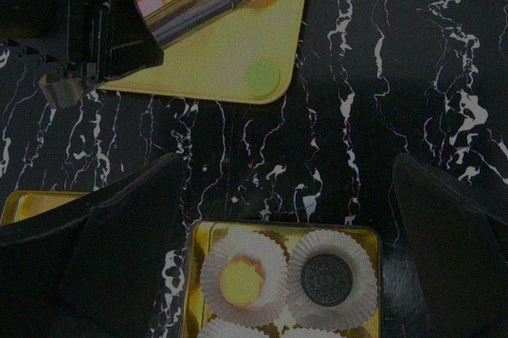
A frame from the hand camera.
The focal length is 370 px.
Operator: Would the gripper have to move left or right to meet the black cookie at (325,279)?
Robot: Right.
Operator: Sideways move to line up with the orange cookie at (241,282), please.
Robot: 4.5 centimetres left.
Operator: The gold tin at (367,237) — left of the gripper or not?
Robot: No.
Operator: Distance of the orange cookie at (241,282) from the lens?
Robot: 34.6 centimetres.
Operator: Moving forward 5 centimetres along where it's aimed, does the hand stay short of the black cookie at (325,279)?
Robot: No.
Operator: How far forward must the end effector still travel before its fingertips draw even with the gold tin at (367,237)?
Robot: 4.7 centimetres.
